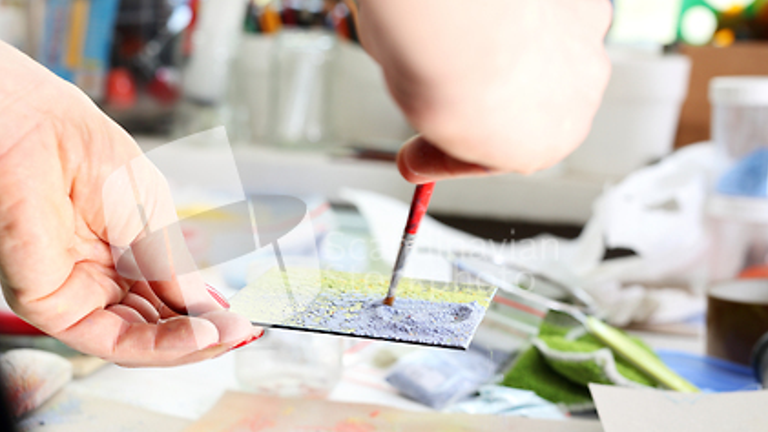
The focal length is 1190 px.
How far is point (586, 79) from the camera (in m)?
0.535
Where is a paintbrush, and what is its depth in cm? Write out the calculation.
Position in the image: (409, 236)
Edge pixels: (387, 303), (427, 183)
Size in the image = sqrt((427 - 387)**2 + (303 - 183)**2) = 126 px
True size ~ 6.7 cm
Depth = focal length * true size / size in the image = 1190 * 6.7 / 126 = 63.3 cm
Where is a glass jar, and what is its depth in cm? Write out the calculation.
Position in the image: (290, 363)
Edge pixels: (236, 367), (342, 361)
Size in the image = sqrt((342 - 236)**2 + (367 - 361)**2) = 106 px
True size ~ 7.0 cm
Depth = focal length * true size / size in the image = 1190 * 7.0 / 106 = 78.6 cm
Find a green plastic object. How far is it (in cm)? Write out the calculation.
Position in the image: (637, 356)
Edge pixels: (586, 319), (697, 390)
Size in the image = sqrt((697 - 586)**2 + (390 - 319)**2) = 132 px
True size ~ 8.6 cm
Depth = focal length * true size / size in the image = 1190 * 8.6 / 132 = 77.5 cm
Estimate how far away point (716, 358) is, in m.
0.844
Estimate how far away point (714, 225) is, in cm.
100.6
